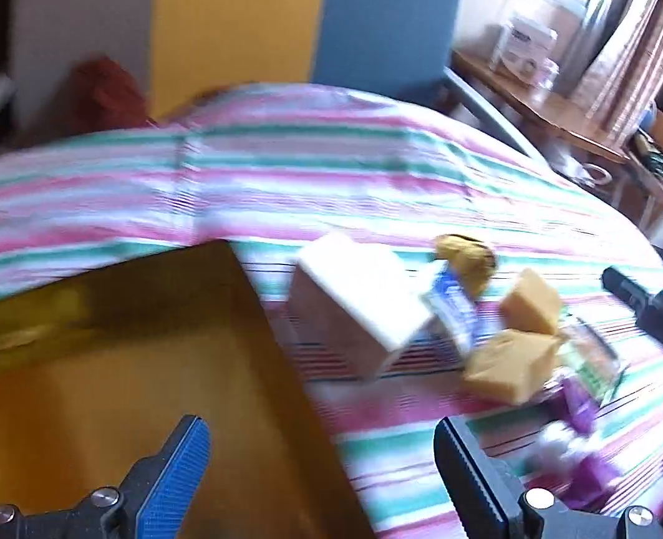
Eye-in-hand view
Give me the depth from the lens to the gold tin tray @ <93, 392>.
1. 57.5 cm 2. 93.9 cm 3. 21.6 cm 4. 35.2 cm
3

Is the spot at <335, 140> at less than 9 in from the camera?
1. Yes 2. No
2

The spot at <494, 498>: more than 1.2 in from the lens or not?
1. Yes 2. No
1

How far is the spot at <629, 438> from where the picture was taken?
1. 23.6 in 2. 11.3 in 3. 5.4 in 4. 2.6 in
2

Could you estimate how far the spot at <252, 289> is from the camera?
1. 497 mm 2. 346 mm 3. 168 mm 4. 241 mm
4

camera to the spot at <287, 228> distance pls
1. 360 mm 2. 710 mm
1

